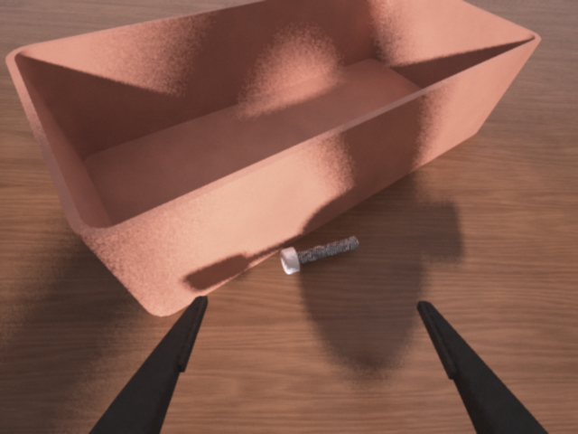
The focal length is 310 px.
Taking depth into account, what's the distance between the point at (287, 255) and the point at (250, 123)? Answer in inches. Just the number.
6
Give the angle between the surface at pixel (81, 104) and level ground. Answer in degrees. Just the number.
90
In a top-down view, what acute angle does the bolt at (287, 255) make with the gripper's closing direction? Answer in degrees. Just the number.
21
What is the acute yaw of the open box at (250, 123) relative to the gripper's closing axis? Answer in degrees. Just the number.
37
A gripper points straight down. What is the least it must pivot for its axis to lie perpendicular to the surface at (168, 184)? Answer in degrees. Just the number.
0
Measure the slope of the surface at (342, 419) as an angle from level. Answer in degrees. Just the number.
0
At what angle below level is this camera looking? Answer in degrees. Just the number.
54
